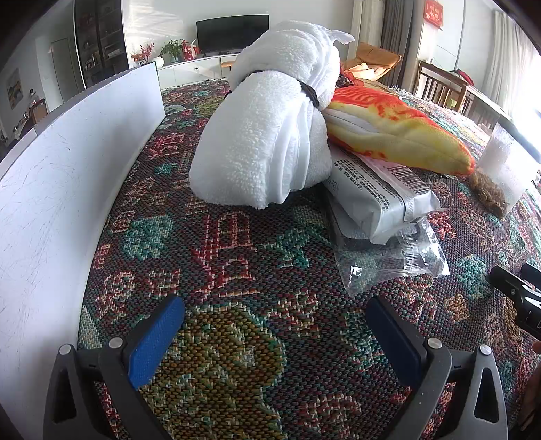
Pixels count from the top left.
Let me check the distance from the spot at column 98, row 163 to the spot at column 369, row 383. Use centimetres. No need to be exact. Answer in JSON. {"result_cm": 24}
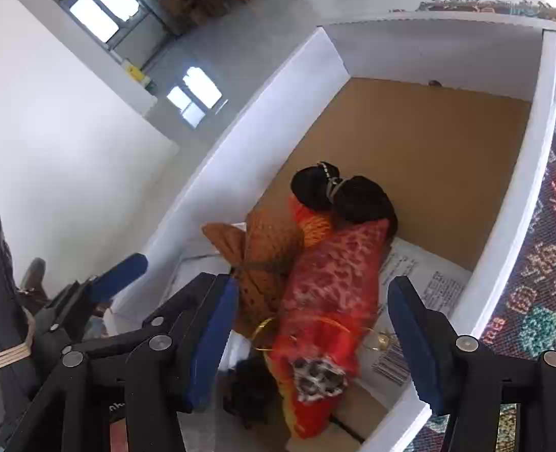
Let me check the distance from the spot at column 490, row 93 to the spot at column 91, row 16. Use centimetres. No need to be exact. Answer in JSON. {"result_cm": 514}
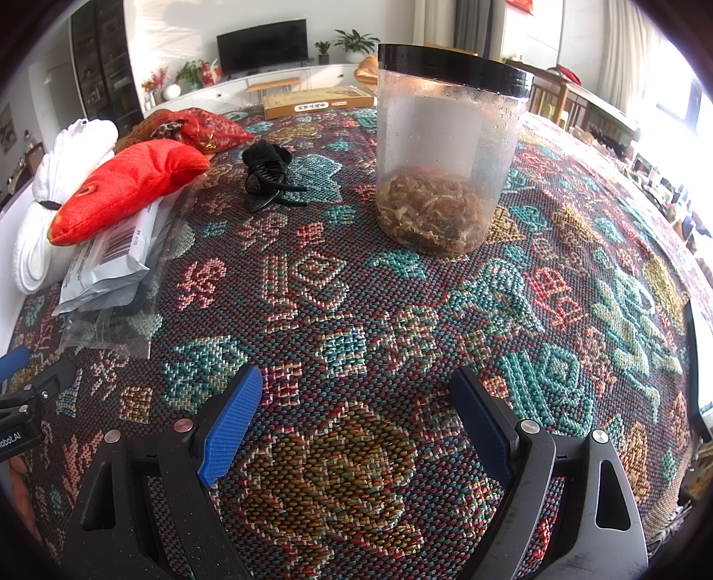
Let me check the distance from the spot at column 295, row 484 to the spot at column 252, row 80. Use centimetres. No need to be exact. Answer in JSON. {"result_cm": 286}
